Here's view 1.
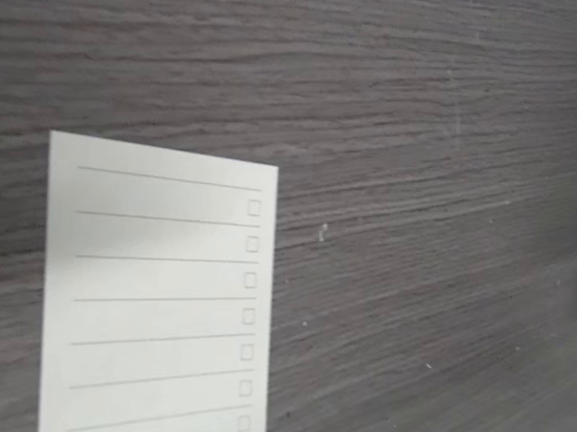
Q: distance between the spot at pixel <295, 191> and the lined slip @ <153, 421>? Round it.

roughly 8 cm

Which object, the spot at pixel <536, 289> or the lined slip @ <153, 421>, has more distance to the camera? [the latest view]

the spot at pixel <536, 289>

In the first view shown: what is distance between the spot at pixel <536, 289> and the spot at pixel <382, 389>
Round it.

roughly 11 cm

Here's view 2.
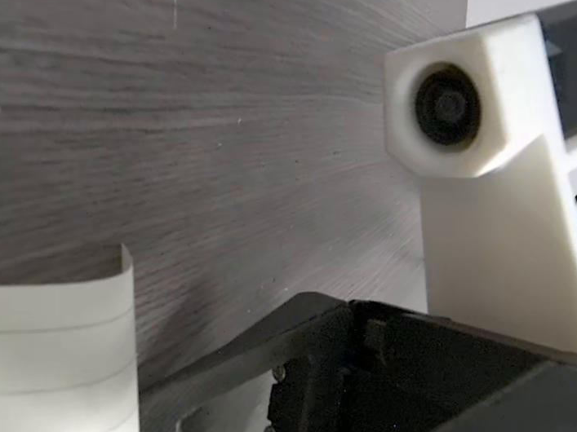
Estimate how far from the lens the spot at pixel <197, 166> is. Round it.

roughly 16 cm

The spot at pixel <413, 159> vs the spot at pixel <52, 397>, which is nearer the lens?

the spot at pixel <52, 397>

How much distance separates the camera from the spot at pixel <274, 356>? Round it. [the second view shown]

roughly 14 cm

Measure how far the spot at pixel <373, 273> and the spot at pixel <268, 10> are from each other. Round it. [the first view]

roughly 9 cm

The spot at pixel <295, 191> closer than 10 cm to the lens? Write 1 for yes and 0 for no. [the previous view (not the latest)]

0

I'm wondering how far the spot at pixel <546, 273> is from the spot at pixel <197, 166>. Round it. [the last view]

roughly 9 cm

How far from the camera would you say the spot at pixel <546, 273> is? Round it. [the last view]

roughly 14 cm

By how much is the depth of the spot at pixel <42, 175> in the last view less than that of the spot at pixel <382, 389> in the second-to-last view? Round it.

10 cm

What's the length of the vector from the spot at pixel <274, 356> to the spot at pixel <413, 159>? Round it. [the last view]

roughly 6 cm

